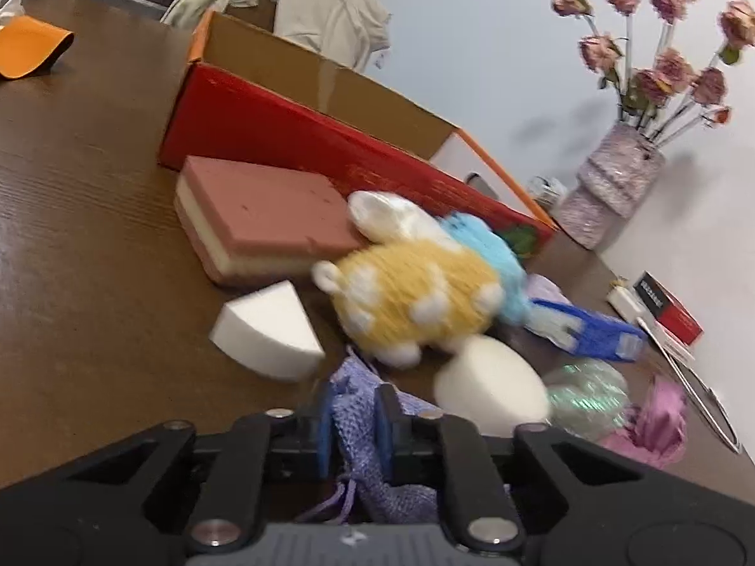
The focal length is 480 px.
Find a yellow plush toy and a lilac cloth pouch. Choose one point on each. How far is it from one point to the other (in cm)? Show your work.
Yellow plush toy: at (402, 296), depth: about 21.9 cm
Lilac cloth pouch: at (652, 436), depth: about 24.7 cm
Offset in the image plane: about 19.1 cm
Depth offset = 24.7 - 21.9 = 2.8 cm
Distance = sqrt(offset in the image plane^2 + depth offset^2) = sqrt(19.1^2 + 2.8^2) = 19.3 cm
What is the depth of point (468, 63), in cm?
139.0
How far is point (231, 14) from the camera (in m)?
0.989
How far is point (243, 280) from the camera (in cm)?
22.4
